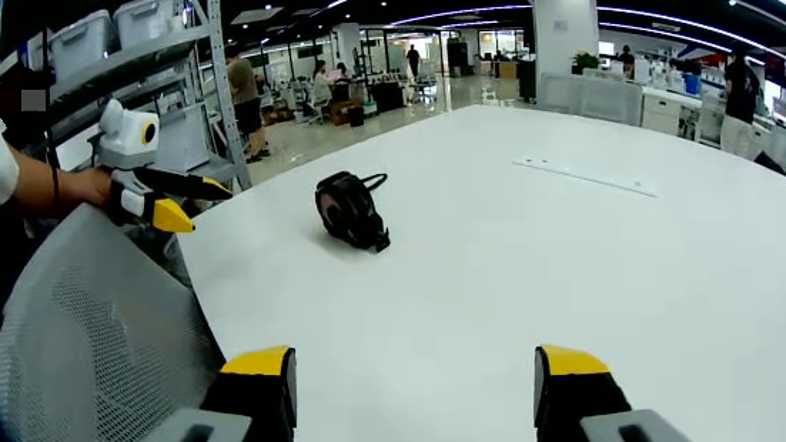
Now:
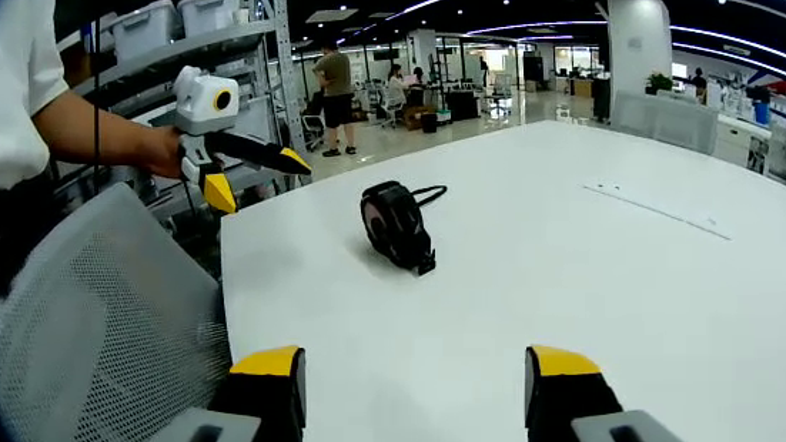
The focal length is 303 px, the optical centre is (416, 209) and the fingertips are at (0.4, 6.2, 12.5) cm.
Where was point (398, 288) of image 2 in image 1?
[359, 269]
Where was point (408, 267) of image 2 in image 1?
[365, 247]
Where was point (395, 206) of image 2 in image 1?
[350, 193]
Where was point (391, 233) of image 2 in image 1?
[347, 217]
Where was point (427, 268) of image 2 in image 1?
[383, 246]
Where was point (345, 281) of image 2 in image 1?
[310, 266]
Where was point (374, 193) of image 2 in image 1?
[328, 184]
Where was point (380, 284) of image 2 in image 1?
[341, 266]
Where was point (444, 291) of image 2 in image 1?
[401, 270]
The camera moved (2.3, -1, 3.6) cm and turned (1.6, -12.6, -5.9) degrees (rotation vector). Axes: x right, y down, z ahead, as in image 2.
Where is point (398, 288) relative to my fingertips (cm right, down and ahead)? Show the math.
In image 1: (359, 269)
Lens distortion: small
With the camera's turn undone = (359, 269) rotated by (-1.6, 12.6, 5.9) degrees = (420, 274)
Shift in x = 420 - 398 = 22 px
Pixels from centre = 420 - 416 = 4 px
Depth = (focal length × move right - pixels from centre × move ahead) / shift = (303 × 2.3 - 4 × 3.6) / 22 = (696.9 - 14.4) / 22 = 682.5 / 22 = 31.0 cm
Right of the camera ≈ -1.9 cm
Down from the camera ≈ 8.3 cm
From the fingertips = (right, down, depth) - fingertips = (-1.9, 8.3, 31.0) - (0.4, 6.2, 12.5) = (-2.3, 2.1, 18.5) cm
Between the fingers? no
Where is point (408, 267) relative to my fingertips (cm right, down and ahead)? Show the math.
In image 1: (365, 247)
Lens distortion: small
With the camera's turn undone = (365, 247) rotated by (-1.6, 12.6, 5.9) degrees = (428, 253)
Shift in x = 428 - 408 = 20 px
Pixels from centre = 428 - 416 = 12 px
Depth = (focal length × move right - pixels from centre × move ahead) / shift = (303 × 2.3 - 12 × 3.6) / 20 = (696.9 - 43.2) / 20 = 653.7 / 20 = 32.7 cm
Right of the camera = (x - centre x) × depth / focal length = (408 - 416) × 32.7 / 303 = -0.9 cm
Down from the camera = (y - centre y) × depth / focal length = (267 - 209) × 32.7 / 303 = 6.3 cm
From the fingertips = (right, down, depth) - fingertips = (-0.9, 6.3, 32.7) - (0.4, 6.2, 12.5) = (-1.3, 0.1, 20.2) cm
Between the fingers? no
